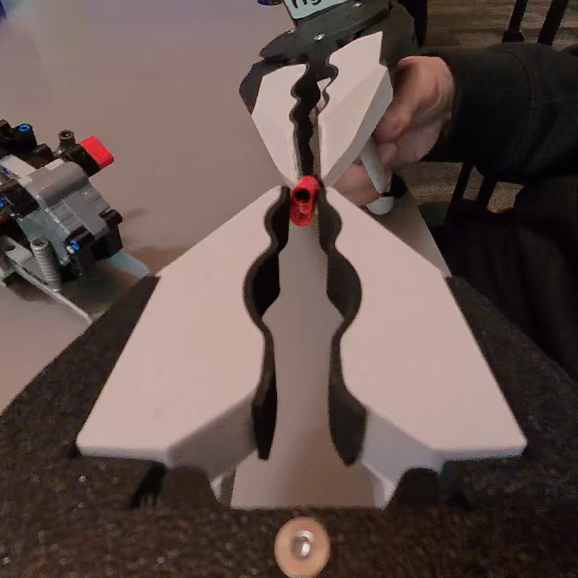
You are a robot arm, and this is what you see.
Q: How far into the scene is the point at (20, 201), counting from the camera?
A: about 18 cm
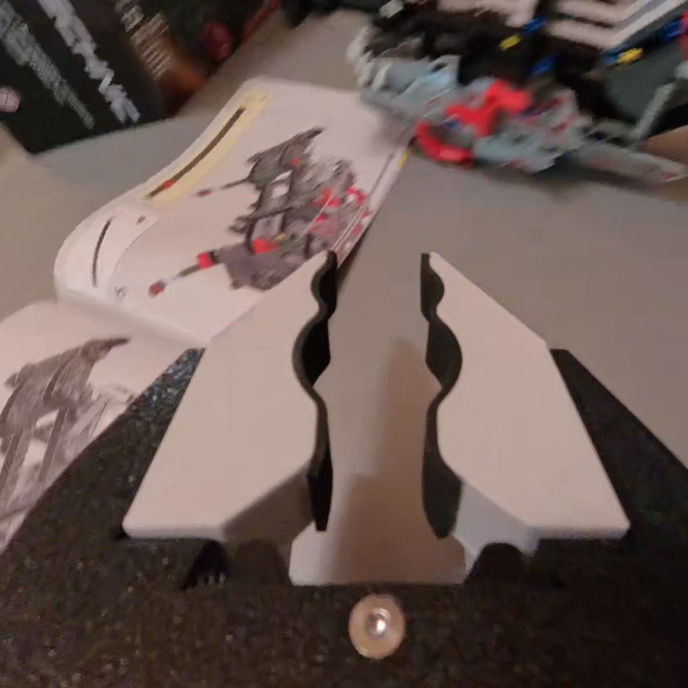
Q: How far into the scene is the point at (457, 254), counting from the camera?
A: about 21 cm
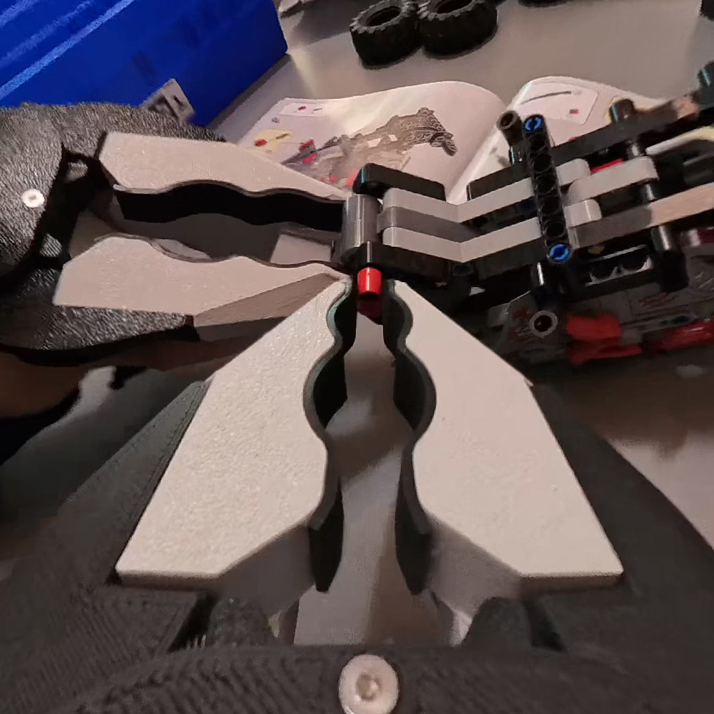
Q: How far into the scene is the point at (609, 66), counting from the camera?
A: about 29 cm
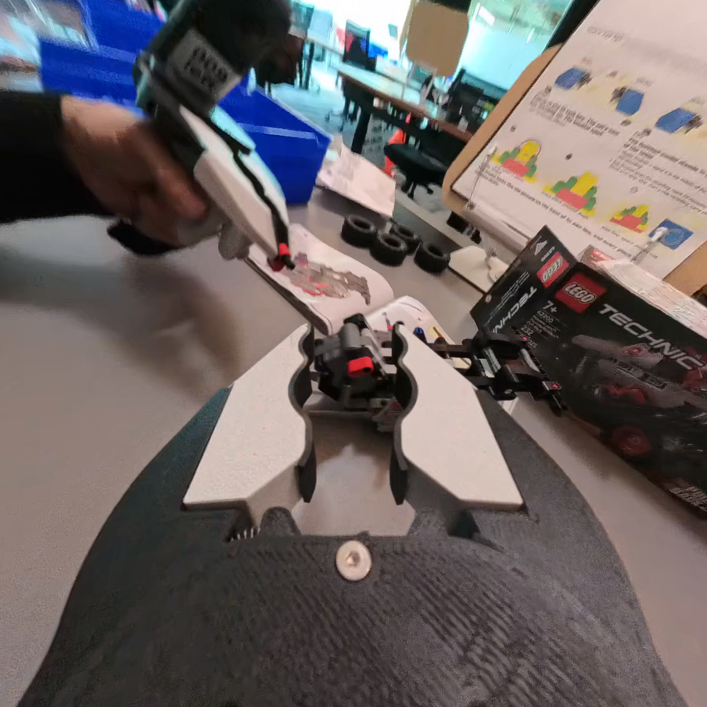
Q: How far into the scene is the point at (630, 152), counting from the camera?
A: about 36 cm
